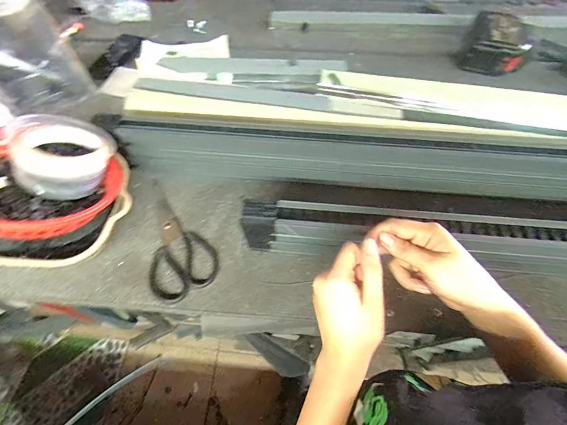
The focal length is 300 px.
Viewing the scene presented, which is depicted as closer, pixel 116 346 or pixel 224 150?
pixel 224 150

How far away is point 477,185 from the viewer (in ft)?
1.609

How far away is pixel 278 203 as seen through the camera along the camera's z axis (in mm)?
396

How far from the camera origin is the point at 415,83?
23.53 inches

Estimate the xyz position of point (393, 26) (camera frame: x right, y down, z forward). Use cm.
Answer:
(27.6, -46.6, 75.9)

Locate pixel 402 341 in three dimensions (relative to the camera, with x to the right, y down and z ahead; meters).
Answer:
(0.164, 0.177, 0.417)

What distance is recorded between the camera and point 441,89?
1.924 ft

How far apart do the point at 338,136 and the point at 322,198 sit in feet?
0.401

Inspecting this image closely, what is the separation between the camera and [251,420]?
4.345ft

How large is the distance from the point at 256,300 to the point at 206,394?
1196mm

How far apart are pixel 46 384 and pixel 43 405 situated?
0.272 ft

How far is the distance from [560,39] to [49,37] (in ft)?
3.419

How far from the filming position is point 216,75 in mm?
686

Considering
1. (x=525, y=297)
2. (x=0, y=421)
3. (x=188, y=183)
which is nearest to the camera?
(x=525, y=297)

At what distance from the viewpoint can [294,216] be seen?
0.397 metres

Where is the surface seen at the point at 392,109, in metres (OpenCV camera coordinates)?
(0.209, -0.197, 0.579)

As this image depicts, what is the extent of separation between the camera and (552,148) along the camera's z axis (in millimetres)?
441

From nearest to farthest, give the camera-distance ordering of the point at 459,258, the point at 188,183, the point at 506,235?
the point at 459,258 → the point at 506,235 → the point at 188,183

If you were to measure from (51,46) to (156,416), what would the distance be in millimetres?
1435

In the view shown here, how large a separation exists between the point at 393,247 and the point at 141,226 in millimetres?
393

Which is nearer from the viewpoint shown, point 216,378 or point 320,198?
point 320,198

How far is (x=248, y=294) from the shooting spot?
0.442 meters

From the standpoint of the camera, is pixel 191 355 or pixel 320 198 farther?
pixel 191 355
